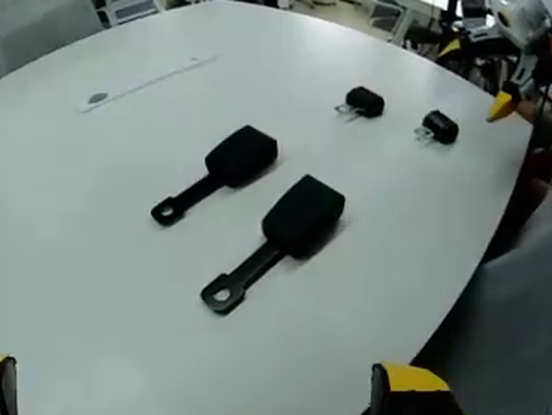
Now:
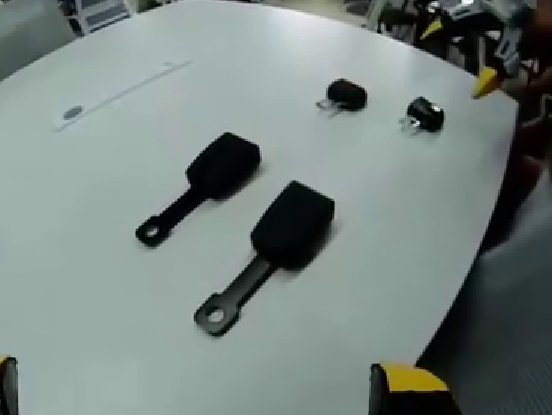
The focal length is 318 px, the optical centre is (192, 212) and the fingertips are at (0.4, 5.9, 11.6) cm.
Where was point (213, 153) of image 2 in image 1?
[232, 144]
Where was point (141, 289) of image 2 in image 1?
[151, 267]
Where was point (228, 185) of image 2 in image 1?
[244, 174]
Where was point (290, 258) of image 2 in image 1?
[299, 247]
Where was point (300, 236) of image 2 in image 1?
[309, 227]
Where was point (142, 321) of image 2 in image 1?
[149, 297]
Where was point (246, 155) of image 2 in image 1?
[263, 147]
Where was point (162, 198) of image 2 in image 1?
[181, 182]
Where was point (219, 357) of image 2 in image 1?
[222, 336]
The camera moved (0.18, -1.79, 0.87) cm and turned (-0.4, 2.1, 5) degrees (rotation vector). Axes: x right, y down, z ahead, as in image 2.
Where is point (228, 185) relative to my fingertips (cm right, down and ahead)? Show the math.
In image 1: (244, 174)
Lens distortion: small
Corrected for the turn = (244, 174) rotated by (0.4, -2.1, -5) degrees = (229, 168)
Disparity in y = 168 - 185 = -17 px
Pixels from centre = 168 - 212 = -44 px
Depth = (focal length * move down - pixels from centre * move ahead) / disparity = (318 * (-1.79) - (-44) * 0.87) / (-17) = (-569.22 - (-38.28)) / (-17) = -530.94 / (-17) = 31.2 cm
Right of the camera = (x - centre x) * depth / focal length = (228 - 192) * 31.2 / 318 = 3.5 cm
Down from the camera = (y - centre y) * depth / focal length = (185 - 212) * 31.2 / 318 = -2.6 cm
Offset = (right, down, depth) - fingertips = (3.5, -2.6, 31.2) - (0.4, 5.9, 11.6) = (3.1, -8.5, 19.6) cm
Between the fingers? no
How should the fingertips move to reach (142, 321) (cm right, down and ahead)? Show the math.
In image 1: (149, 297)
Lens distortion: too large to triangulate
Depth: about 25.6 cm
Right of the camera: about -4.2 cm
Down from the camera: about 9.2 cm
Offset = (right, down, depth) - fingertips = (-4.2, 9.2, 25.6) - (0.4, 5.9, 11.6) = (-4.6, 3.3, 14.0) cm
Between the fingers? no
